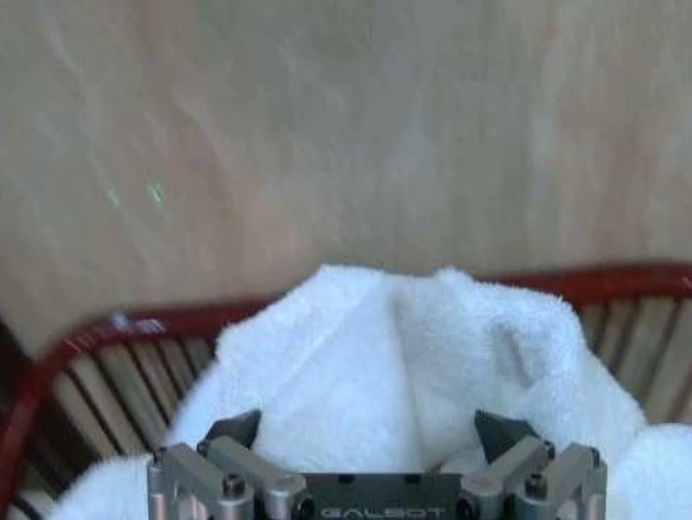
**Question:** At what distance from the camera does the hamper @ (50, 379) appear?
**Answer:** 24.8 cm.

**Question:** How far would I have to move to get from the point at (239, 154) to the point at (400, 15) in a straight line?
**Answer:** 7.9 cm.

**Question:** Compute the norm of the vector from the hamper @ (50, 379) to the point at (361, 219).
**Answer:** 18.5 cm.

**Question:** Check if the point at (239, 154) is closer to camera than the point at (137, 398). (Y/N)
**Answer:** Y.

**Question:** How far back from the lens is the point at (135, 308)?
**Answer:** 24.4 cm.

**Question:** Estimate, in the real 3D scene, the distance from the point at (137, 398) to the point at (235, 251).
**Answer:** 11.4 cm.

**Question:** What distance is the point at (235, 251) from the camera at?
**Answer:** 22.4 cm.

